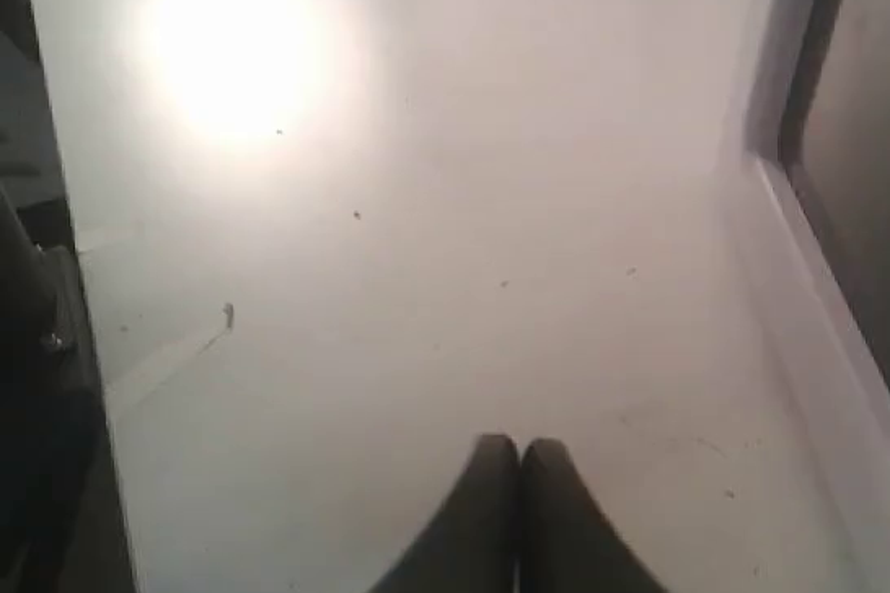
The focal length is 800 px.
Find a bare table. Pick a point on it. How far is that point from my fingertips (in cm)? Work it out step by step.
Where the fingertips would meet: at (530, 509), depth ≈ 12.0 cm
Bare table: at (408, 253), depth ≈ 49.3 cm
Forward = object depth − fingertip depth = 49.3 − 12.0 = 37.3 cm
Right of the fingertips ≈ -7.0 cm
Down from the fingertips ≈ -5.3 cm
Distance = √(forward² + right² + down²) = √(37.3² + (-7.0)² + (-5.3)²) = 38.3 cm
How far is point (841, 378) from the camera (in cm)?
42.3
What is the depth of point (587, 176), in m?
0.55
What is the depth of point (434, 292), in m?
0.47
